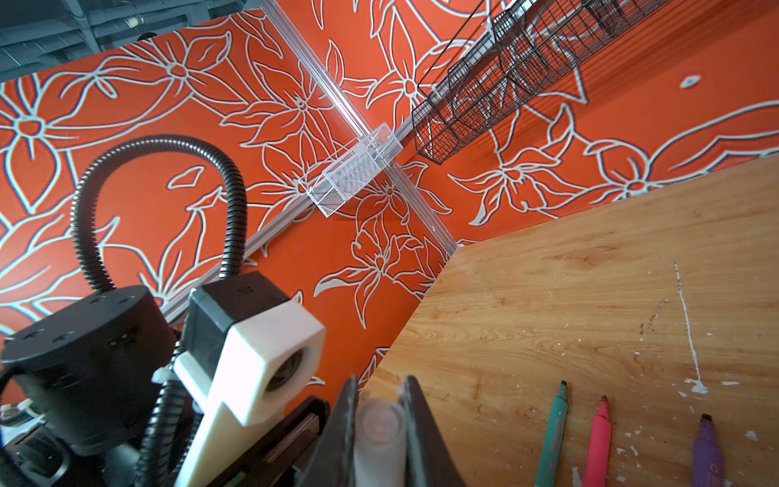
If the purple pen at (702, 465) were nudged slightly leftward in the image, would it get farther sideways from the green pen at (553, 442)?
no

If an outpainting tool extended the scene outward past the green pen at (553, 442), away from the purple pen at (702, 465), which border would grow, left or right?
left

